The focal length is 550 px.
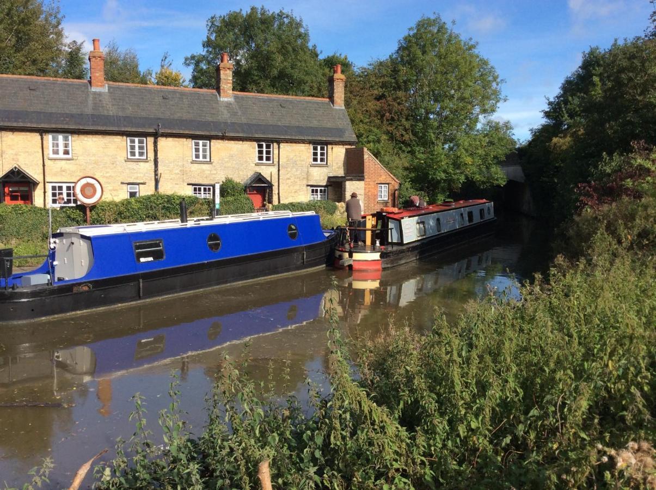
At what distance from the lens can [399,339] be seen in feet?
19.7

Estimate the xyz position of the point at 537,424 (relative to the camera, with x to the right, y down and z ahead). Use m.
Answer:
(1.58, 1.36, 4.14)

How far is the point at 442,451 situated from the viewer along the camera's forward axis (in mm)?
4199

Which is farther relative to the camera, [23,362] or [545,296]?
[23,362]

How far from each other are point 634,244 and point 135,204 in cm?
1566

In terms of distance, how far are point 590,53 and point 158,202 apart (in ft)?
86.1

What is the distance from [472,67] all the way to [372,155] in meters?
9.23

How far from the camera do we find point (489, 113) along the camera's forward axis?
31219mm

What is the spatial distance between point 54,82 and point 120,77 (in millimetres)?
24486

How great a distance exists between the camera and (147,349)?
9.54 meters

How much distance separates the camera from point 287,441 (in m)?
4.44

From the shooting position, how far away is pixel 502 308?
255 inches

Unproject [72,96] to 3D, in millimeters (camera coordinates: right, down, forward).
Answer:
(-9922, -5765, 21312)

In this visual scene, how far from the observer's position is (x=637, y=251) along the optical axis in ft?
31.0

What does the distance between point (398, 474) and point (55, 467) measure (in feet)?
12.4

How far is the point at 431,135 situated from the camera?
30.1 meters

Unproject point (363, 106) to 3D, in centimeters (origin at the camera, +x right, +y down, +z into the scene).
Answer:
(204, -786, 3109)

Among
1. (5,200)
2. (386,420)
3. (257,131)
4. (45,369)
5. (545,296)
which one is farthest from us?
(257,131)

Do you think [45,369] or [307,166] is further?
[307,166]

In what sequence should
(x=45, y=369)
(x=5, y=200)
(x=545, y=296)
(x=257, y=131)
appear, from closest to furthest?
(x=545, y=296) < (x=45, y=369) < (x=5, y=200) < (x=257, y=131)

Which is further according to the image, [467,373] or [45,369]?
[45,369]

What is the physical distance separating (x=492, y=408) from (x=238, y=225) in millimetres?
10461

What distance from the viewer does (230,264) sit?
45.3ft
